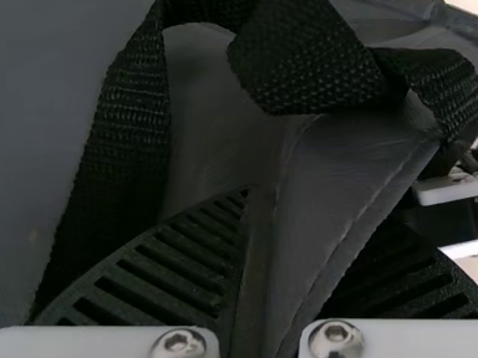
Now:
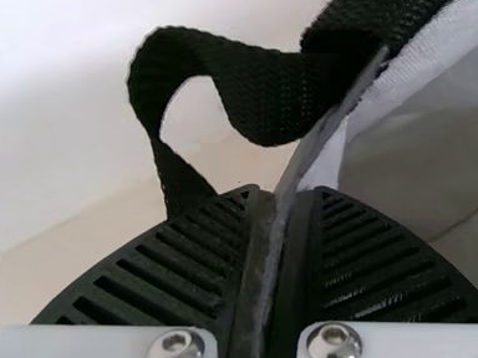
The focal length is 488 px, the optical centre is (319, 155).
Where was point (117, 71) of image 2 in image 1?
out of view
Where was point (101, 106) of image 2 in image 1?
out of view
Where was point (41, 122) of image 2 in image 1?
out of view
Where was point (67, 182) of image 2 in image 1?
out of view
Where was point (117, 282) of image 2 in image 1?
on the gripper
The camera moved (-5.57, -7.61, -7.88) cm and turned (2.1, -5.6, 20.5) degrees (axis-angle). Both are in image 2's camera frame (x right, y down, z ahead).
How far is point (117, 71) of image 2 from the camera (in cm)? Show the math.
In image 1: out of view, so can't triangulate
Depth ≈ 33.7 cm
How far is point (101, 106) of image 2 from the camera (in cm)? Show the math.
In image 1: out of view, so can't triangulate
Depth ≈ 35.4 cm
